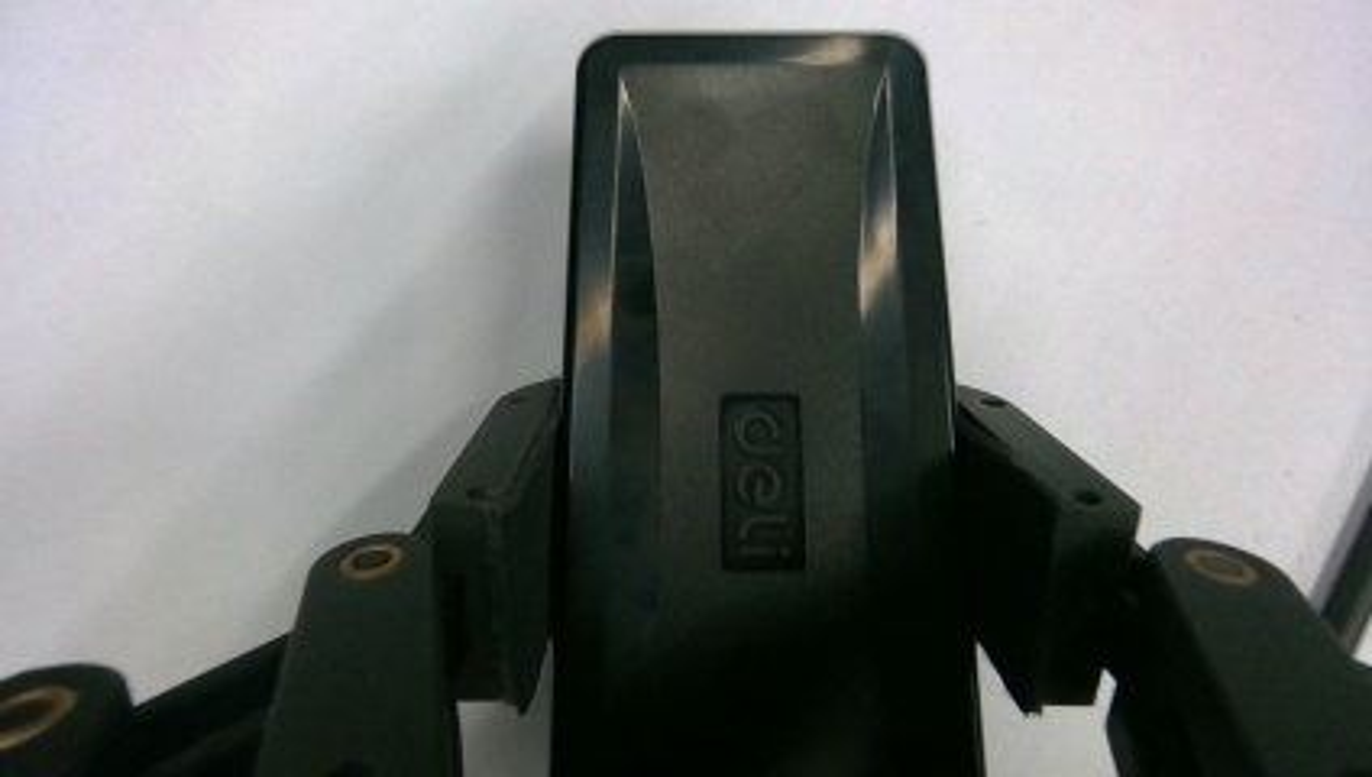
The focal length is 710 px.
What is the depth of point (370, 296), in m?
0.122
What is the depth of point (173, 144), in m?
0.126
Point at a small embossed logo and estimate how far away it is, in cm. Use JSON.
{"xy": [758, 419], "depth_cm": 7.9}
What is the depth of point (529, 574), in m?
0.071
